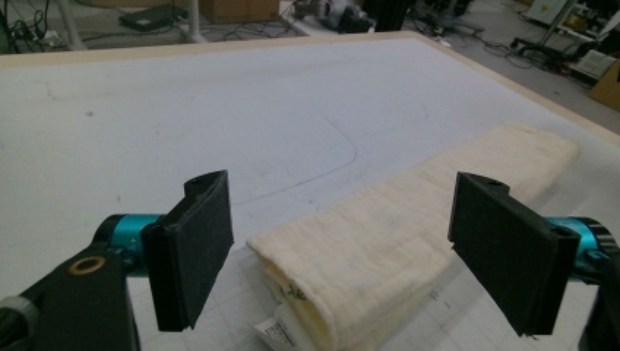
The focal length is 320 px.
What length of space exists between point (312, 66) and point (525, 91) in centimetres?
34.7

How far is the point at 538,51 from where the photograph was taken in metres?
2.94

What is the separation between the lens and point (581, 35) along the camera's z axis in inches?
127.49

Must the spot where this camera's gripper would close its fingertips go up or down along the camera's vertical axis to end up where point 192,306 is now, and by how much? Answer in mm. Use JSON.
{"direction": "down", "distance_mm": 23}

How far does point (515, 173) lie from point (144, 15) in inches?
90.17

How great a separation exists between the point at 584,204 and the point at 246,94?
0.33 meters

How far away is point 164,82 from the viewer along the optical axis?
0.31 meters

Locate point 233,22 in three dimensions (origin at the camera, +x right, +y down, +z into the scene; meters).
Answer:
(-0.533, -1.068, 2.220)

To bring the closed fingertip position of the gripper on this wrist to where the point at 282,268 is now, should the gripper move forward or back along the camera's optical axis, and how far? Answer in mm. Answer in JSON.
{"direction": "forward", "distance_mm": 41}

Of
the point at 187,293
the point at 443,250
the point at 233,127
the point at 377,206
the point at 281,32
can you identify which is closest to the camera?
the point at 187,293

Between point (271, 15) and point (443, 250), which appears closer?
point (443, 250)

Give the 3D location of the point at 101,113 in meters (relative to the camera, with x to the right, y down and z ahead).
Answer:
(-0.169, -0.050, 0.256)

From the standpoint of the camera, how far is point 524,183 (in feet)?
0.79

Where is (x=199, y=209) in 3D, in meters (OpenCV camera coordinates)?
(-0.026, 0.009, 0.076)

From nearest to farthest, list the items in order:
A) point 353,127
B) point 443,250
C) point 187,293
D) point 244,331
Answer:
point 187,293, point 244,331, point 443,250, point 353,127

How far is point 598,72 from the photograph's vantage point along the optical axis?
2.53 m

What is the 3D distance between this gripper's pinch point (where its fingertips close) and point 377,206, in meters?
0.10

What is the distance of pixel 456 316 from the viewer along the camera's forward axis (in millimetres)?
180

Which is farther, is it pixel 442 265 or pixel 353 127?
pixel 353 127

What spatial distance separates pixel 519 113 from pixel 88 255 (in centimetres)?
48.3

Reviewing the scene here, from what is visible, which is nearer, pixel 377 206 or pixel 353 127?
pixel 377 206

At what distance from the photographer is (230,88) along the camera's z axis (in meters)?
0.32

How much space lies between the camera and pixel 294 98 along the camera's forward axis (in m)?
0.33

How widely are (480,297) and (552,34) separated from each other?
4.31 metres

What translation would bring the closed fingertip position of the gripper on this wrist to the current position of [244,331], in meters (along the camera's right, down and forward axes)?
(-0.042, 0.070, 0.041)

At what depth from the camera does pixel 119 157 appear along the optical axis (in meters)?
0.22

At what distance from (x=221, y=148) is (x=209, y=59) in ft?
0.54
